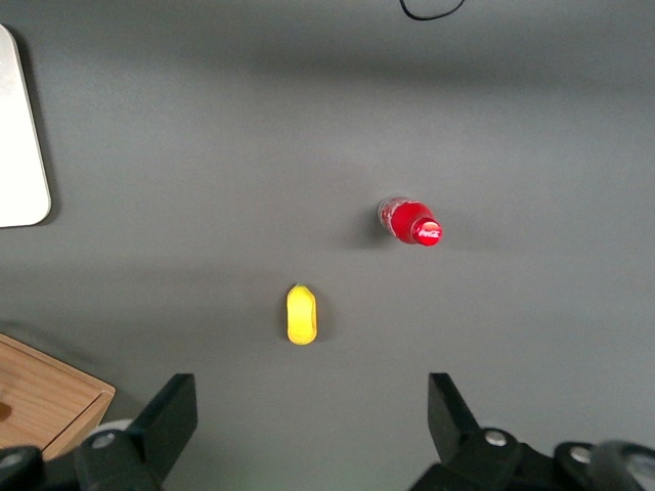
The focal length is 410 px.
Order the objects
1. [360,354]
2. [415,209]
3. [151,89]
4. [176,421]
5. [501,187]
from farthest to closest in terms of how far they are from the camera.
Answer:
[360,354] > [501,187] > [151,89] > [415,209] > [176,421]

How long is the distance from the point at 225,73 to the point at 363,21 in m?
0.197

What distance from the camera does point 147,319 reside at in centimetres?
61.7

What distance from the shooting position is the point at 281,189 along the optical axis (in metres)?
0.585

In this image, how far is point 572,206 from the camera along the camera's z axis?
2.003ft

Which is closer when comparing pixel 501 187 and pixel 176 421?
pixel 176 421

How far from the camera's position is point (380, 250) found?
610mm

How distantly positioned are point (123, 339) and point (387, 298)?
1.338 ft

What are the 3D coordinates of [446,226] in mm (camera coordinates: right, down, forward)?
(173, -24, 621)

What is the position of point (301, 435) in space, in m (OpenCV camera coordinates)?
(-0.053, 0.317, 0.669)

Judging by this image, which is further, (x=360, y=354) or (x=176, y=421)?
(x=360, y=354)

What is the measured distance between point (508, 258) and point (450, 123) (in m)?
0.222

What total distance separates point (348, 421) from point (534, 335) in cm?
33.2

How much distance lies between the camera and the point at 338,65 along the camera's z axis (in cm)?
55.6

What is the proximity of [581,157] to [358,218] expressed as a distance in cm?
33.8

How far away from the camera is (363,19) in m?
0.545

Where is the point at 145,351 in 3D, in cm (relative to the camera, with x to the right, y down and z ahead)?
(-28.9, 16.8, 62.8)

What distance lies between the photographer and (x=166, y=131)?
56.1cm

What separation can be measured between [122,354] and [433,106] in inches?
23.36

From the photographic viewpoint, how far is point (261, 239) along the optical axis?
1.960 ft

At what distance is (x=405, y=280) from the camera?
62.1 centimetres

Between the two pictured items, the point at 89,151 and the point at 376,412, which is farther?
the point at 376,412

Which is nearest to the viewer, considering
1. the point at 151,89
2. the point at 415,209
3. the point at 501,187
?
the point at 415,209
